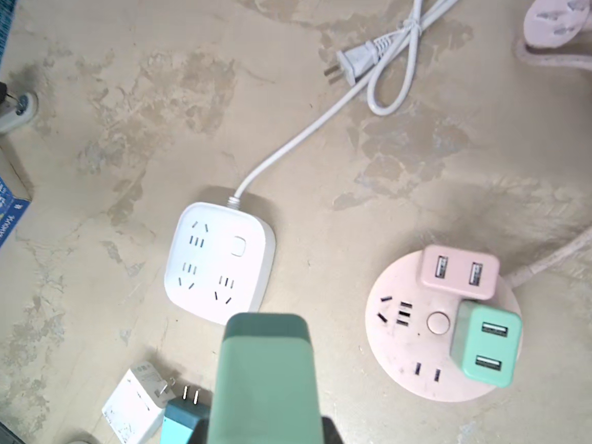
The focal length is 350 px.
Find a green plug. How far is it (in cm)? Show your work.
Position in the image: (488, 328)
Edge pixels: (478, 380), (492, 307)
Span in pixels = √((492 − 478)² + (380 − 307)²) = 74 px
Actual span ≈ 4.0 cm
Depth = focal length × actual span ÷ span in pixels = 350 × 4.0 ÷ 74 = 18.9 cm
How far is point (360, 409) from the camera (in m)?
0.29
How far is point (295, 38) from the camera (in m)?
0.34
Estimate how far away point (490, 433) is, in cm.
25.2
